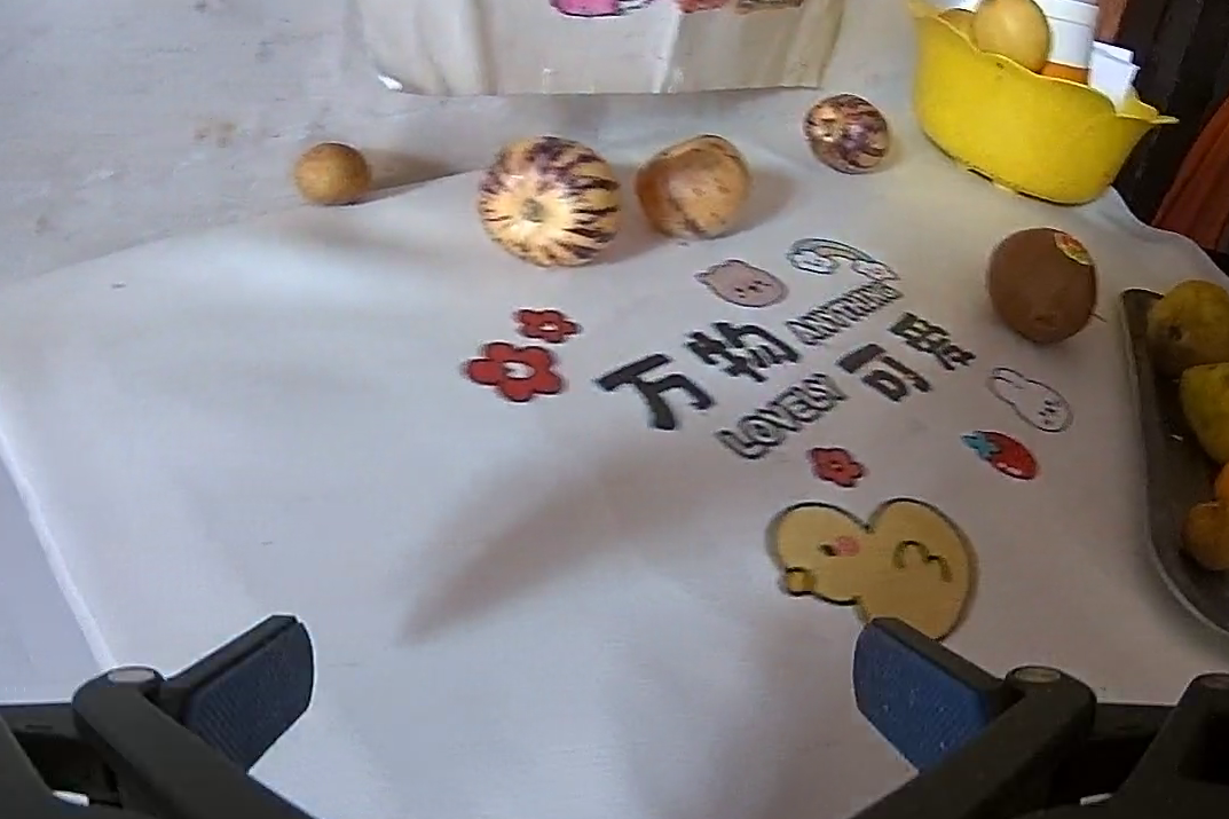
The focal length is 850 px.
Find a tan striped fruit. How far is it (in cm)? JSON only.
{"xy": [546, 190], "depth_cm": 29.4}
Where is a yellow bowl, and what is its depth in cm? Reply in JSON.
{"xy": [1048, 139], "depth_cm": 48.9}
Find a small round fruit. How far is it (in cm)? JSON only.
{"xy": [330, 174], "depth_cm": 30.8}
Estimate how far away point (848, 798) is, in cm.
16.9
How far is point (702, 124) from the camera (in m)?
0.474
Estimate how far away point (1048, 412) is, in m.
0.317
